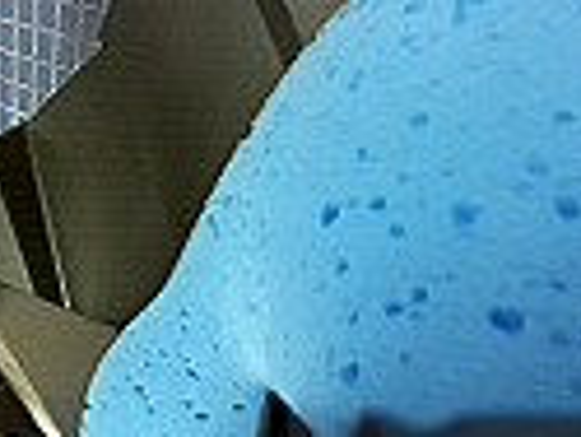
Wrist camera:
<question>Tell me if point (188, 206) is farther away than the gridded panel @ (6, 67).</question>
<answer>No</answer>
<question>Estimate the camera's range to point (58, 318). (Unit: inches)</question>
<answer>I'd estimate 8.3 in.</answer>
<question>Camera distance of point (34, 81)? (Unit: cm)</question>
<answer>Roughly 65.3 cm.</answer>
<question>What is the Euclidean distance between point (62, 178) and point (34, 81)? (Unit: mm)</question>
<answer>Around 408 mm, point to point.</answer>
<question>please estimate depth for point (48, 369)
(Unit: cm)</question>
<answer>Approximately 19.6 cm.</answer>
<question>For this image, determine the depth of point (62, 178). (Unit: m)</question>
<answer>Looks like 0.371 m.</answer>
